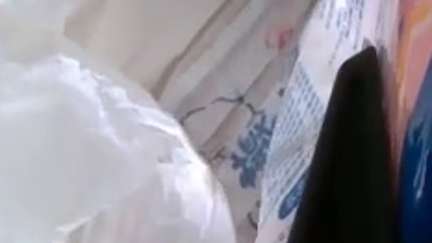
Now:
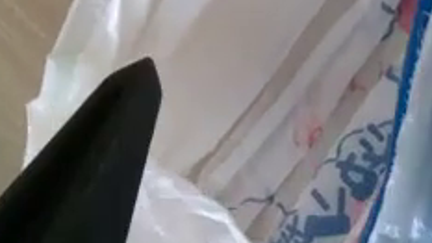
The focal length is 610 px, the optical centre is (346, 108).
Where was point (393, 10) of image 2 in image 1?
out of view
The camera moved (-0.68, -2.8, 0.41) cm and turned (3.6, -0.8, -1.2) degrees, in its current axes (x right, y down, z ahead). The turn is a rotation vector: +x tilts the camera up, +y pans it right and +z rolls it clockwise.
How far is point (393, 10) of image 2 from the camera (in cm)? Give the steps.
Match in image 1: out of view, so can't triangulate
Estimated depth ≈ 27.6 cm
